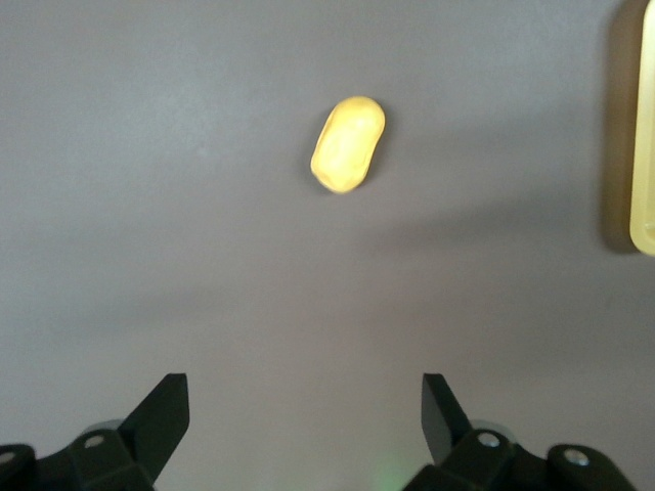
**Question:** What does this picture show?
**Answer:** It shows a robot gripper's view of a grey surface with a small yellow object on it and a pale yellow item partly in view.

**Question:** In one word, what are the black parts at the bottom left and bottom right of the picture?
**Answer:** Gripper

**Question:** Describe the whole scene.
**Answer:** A smooth, rounded yellow object lies on a plain grey surface. Part of a pale yellow item with a rounded corner shows at the right edge. Two black gripper fingers reach in from the bottom corners.

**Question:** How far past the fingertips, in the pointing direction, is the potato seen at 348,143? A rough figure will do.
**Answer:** about 9 in

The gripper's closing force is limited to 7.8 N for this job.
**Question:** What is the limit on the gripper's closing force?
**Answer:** 7.8 N

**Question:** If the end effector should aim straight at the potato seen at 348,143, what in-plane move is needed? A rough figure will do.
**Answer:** right by 1 in, then up by 6 in

